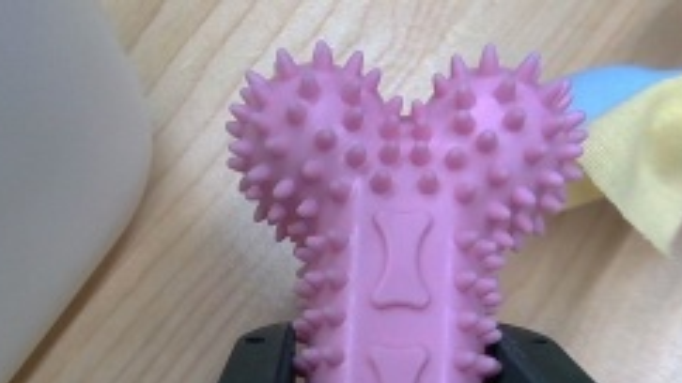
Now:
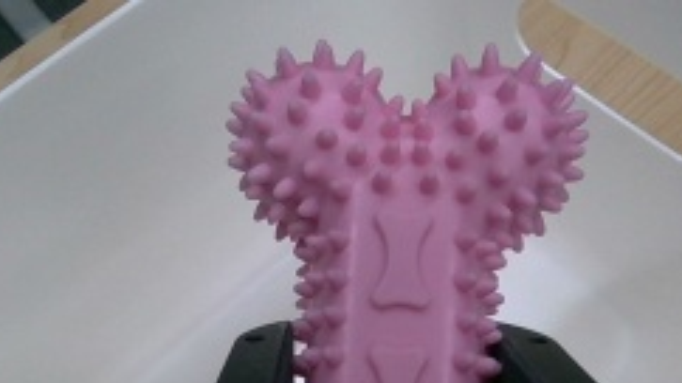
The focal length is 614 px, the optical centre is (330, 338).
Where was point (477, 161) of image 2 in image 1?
moved
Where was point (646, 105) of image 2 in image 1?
out of view
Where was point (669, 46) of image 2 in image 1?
out of view
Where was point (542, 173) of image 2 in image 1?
moved
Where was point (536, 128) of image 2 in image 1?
moved
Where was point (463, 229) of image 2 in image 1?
moved
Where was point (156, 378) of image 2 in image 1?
out of view
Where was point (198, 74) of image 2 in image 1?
out of view
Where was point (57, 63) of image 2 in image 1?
out of view
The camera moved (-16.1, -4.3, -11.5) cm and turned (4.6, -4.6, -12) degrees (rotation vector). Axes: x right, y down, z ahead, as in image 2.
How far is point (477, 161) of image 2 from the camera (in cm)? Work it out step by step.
Match in image 1: it moved, so can't triangulate
Depth ≈ 8.1 cm
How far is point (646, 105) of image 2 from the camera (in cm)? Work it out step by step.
Match in image 1: out of view, so can't triangulate
Depth ≈ 20.0 cm
